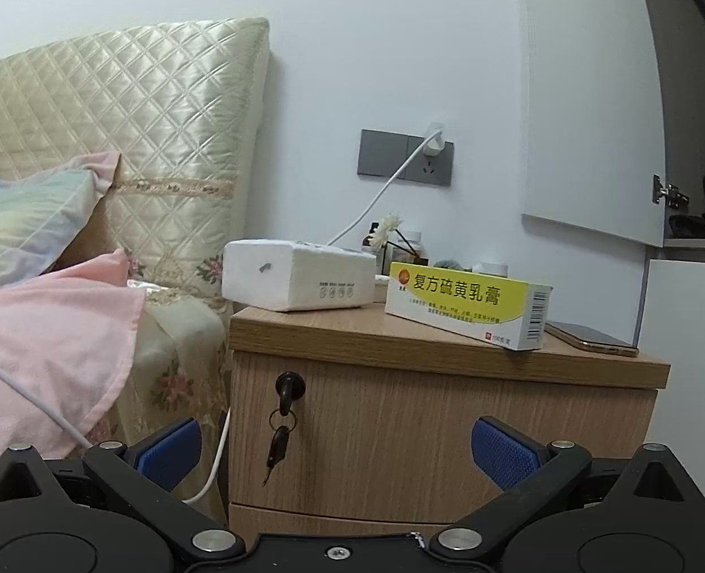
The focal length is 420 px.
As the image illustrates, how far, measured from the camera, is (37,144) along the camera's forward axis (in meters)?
0.58

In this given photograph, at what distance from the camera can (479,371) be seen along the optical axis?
11.88 inches

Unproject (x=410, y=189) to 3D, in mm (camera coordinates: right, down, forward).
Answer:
(103, -174, 735)

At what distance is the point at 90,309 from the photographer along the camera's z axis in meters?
0.32

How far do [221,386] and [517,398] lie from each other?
37.1cm

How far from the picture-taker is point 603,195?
71.0 centimetres

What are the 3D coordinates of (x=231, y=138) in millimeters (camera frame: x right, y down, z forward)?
(-190, -237, 620)

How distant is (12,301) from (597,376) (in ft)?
1.64

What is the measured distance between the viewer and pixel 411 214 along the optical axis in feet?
2.42

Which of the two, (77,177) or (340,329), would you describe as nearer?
(340,329)

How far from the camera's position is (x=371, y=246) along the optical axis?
0.68 m

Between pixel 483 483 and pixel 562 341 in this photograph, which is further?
pixel 562 341

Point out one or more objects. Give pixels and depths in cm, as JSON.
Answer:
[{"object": "white tissue pack", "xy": [298, 283], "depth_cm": 34.0}, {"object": "drawer", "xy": [425, 429], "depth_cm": 31.4}, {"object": "yellow-and-white ointment box", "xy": [470, 304], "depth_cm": 32.7}, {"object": "key", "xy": [288, 389], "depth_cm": 27.8}, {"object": "pink blanket", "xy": [25, 342], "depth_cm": 22.2}]

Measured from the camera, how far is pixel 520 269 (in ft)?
2.45

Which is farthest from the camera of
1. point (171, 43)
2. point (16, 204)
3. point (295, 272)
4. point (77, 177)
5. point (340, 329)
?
point (171, 43)

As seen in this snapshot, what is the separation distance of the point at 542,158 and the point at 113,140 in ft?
2.49

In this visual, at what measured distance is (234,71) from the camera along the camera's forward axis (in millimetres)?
614

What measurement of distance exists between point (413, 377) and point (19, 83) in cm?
91.1
